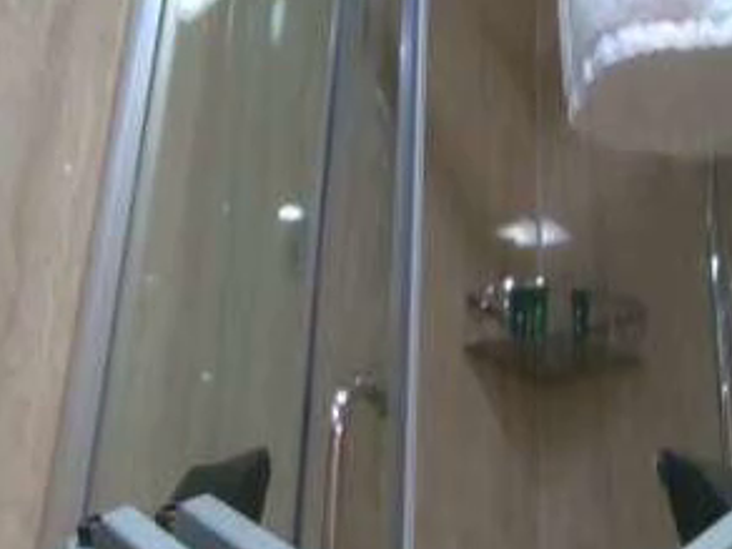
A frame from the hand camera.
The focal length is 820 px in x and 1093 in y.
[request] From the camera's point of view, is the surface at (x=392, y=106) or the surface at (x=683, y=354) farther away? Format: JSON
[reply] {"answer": "surface at (x=683, y=354)"}
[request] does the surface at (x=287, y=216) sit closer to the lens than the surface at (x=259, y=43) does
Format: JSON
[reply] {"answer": true}
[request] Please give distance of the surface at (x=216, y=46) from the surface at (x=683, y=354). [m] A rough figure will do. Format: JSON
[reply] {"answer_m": 0.81}
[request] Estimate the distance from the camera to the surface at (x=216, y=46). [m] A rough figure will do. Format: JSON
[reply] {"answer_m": 0.96}
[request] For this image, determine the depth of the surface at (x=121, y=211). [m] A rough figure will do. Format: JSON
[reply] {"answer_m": 0.94}
